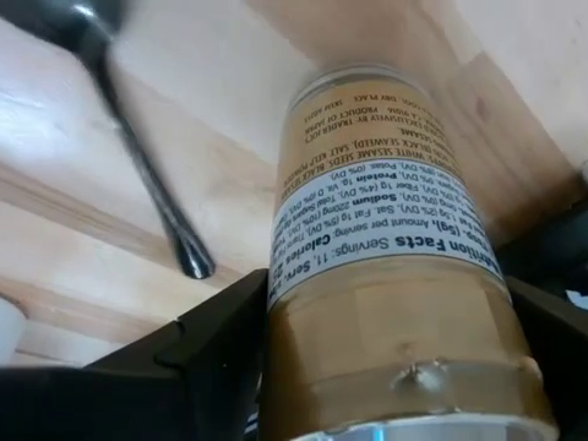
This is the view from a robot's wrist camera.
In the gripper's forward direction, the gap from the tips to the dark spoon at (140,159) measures 6 cm.
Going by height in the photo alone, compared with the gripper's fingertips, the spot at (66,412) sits lower.
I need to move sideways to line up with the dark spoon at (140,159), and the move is 9 cm to the left.
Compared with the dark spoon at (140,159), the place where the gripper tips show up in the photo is lower.
